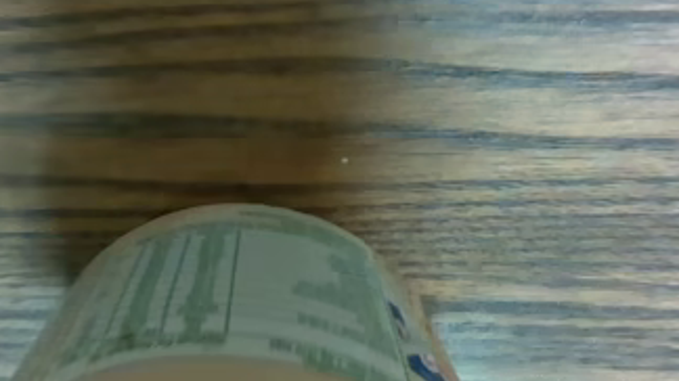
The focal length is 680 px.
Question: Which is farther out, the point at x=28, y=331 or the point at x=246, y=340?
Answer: The point at x=28, y=331.

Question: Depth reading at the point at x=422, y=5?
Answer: 105 millimeters.

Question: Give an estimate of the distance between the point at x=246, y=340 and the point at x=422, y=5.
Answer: 59 millimeters.

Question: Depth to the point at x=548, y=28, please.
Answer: 107 millimeters.

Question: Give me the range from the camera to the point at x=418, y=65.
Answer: 107 millimeters.

